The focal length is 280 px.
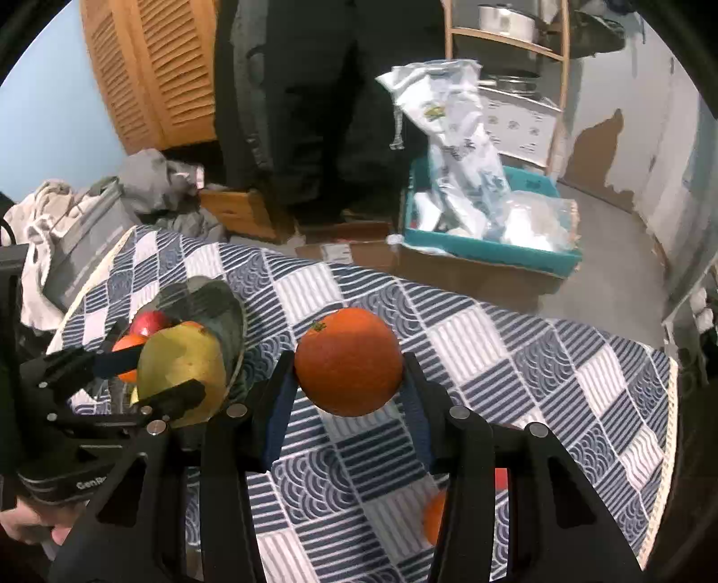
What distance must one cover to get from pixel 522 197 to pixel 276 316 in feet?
1.502

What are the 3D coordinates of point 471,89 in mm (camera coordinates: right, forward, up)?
(246, 398, 397)

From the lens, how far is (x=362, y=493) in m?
0.218

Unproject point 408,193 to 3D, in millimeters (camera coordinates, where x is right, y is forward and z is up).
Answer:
(116, 495, 183)

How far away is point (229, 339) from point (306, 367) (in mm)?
283

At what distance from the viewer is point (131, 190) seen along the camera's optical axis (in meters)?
0.634

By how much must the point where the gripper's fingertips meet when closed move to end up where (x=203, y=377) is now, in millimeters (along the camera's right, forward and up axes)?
(-98, 32, -22)

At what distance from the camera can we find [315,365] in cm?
10.1

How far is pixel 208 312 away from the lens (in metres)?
0.373

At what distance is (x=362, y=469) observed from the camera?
0.233 metres

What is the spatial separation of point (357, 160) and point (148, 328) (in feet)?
1.708

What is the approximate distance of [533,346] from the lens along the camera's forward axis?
0.898ft

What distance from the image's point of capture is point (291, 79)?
0.380 metres

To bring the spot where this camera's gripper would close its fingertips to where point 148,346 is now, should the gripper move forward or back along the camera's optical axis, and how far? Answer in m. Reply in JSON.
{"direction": "forward", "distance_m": 0.025}

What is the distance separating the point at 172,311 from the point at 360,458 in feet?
1.161

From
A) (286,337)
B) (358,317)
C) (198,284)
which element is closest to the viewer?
(358,317)

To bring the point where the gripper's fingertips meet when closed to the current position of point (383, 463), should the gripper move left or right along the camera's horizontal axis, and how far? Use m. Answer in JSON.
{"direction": "right", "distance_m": 0.035}

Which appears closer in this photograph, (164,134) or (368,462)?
(368,462)

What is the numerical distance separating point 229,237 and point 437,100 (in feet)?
2.969

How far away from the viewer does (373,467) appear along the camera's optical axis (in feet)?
0.768

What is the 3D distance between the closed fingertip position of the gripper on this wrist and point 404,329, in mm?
199

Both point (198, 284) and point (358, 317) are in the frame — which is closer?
point (358, 317)

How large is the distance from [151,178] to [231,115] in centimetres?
39.2

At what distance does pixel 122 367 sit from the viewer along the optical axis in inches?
6.00

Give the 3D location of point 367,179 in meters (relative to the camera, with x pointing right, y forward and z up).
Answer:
(0.046, 0.598, 0.253)

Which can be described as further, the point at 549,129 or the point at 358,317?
the point at 549,129

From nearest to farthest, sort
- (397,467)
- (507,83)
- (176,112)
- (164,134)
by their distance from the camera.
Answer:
(397,467), (507,83), (176,112), (164,134)
